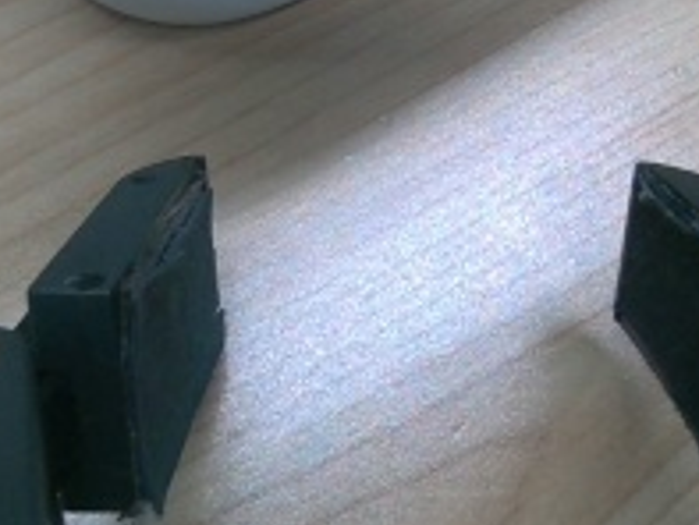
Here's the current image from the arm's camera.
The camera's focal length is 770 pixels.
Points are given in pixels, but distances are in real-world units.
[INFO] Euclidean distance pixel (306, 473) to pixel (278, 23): 3.0 inches
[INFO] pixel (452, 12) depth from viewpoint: 5.4 inches
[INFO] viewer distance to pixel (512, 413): 4.2 inches
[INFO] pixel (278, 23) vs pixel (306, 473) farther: pixel (278, 23)
